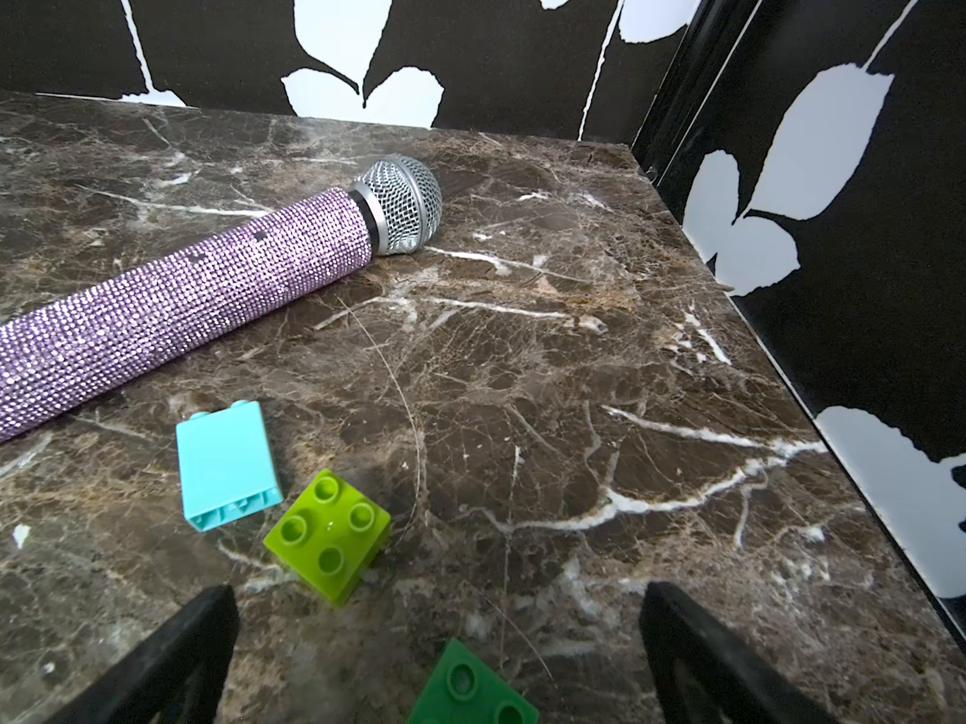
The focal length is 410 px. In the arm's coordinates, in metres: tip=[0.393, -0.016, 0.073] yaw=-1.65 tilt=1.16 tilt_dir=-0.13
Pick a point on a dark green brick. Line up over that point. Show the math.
Dark green brick: at (470, 690)
Where the gripper would land: (412, 647)
Error right in the picture ≈ 0.016 m
Error up in the picture ≈ -0.013 m
Picture right, in the arm's axes = (cos(yaw), sin(yaw)) = (cos(-1.65), sin(-1.65)) = (-0.079, -0.997)
Picture up, in the arm's axes = (-sin(yaw), cos(yaw)) = (0.997, -0.079)
Move = error right × picture right + error up × picture up = 0.016 × (-0.079, -0.997) + (-0.013) × (0.997, -0.079) = (-0.014, -0.015) m
New position = tip + move = (0.393, -0.016) + (-0.014, -0.015) = (0.379, -0.031) m
Distance to move = √((-0.014)² + (-0.015)²) = 0.021 m
Lined up before moving (within 0.02 m)? 0.021 ≥ 0.02, so no
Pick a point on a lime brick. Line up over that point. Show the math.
Lime brick: at (328, 537)
Where the gripper would land: (412, 647)
Error right in the picture ≈ -0.032 m
Error up in the picture ≈ 0.028 m
Picture right, in the arm's axes = (cos(yaw), sin(yaw)) = (cos(-1.65), sin(-1.65)) = (-0.079, -0.997)
Picture up, in the arm's axes = (-sin(yaw), cos(yaw)) = (0.997, -0.079)
Move = error right × picture right + error up × picture up = -0.032 × (-0.079, -0.997) + 0.028 × (0.997, -0.079) = (0.030, 0.030) m
New position = tip + move = (0.393, -0.016) + (0.030, 0.030) = (0.423, 0.014) m
Distance to move = √(0.030² + 0.030²) = 0.042 m
Lined up before moving (within 0.02 m)? 0.042 ≥ 0.02, so no
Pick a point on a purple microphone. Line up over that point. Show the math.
Purple microphone: at (140, 326)
Where the gripper would land: (412, 647)
Error right in the picture ≈ -0.120 m
Error up in the picture ≈ 0.098 m
Picture right, in the arm's axes = (cos(yaw), sin(yaw)) = (cos(-1.65), sin(-1.65)) = (-0.079, -0.997)
Picture up, in the arm's axes = (-sin(yaw), cos(yaw)) = (0.997, -0.079)
Move = error right × picture right + error up × picture up = -0.120 × (-0.079, -0.997) + 0.098 × (0.997, -0.079) = (0.107, 0.112) m
New position = tip + move = (0.393, -0.016) + (0.107, 0.112) = (0.500, 0.096) m
Distance to move = √(0.107² + 0.112²) = 0.155 m
Lined up before moving (within 0.02 m)? 0.155 ≥ 0.02, so no
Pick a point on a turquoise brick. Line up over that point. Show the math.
Turquoise brick: at (228, 469)
Where the gripper would land: (412, 647)
Error right in the picture ≈ -0.074 m
Error up in the picture ≈ 0.049 m
Picture right, in the arm's axes = (cos(yaw), sin(yaw)) = (cos(-1.65), sin(-1.65)) = (-0.079, -0.997)
Picture up, in the arm's axes = (-sin(yaw), cos(yaw)) = (0.997, -0.079)
Move = error right × picture right + error up × picture up = -0.074 × (-0.079, -0.997) + 0.049 × (0.997, -0.079) = (0.055, 0.070) m
New position = tip + move = (0.393, -0.016) + (0.055, 0.070) = (0.448, 0.054) m
Distance to move = √(0.055² + 0.070²) = 0.089 m
Lined up before moving (within 0.02 m)? 0.089 ≥ 0.02, so no
